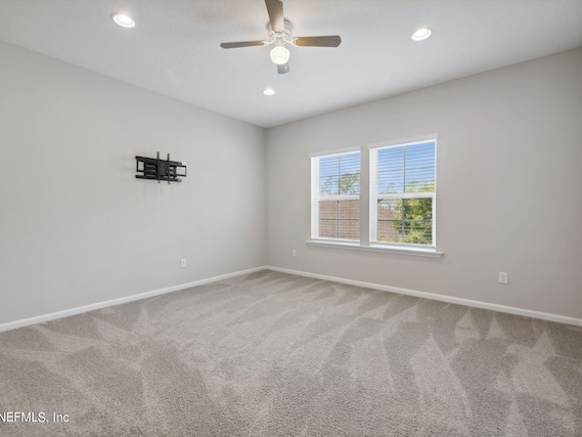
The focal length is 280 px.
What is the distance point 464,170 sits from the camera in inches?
135

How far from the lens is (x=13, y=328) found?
2.65m

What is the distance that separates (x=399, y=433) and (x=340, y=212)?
3.39 meters

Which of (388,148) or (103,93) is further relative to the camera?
(388,148)

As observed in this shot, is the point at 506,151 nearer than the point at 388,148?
Yes

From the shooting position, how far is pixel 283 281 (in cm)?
451

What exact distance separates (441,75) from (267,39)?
6.90 feet

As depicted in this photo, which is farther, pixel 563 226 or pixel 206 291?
pixel 206 291

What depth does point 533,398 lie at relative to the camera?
1.77 metres

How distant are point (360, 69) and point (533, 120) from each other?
1887 millimetres

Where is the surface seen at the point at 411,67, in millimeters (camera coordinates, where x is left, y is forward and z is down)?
(-1327, 3147, -1672)

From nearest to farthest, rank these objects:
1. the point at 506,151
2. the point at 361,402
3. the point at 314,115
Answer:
the point at 361,402 → the point at 506,151 → the point at 314,115

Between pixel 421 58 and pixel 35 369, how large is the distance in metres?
4.35

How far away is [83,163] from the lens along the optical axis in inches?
122

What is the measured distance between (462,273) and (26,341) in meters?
4.55

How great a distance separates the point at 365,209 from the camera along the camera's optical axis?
4.24m

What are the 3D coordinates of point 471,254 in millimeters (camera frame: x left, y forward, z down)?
(-2136, 3411, 426)

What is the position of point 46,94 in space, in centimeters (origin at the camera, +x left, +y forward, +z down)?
(253, 284, -128)

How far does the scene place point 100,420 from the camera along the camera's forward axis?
1520mm

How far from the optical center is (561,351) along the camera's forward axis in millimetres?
2351

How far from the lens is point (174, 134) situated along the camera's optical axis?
156 inches

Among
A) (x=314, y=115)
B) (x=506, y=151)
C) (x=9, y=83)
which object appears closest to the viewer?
(x=9, y=83)

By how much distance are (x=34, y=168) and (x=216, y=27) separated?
2284 mm
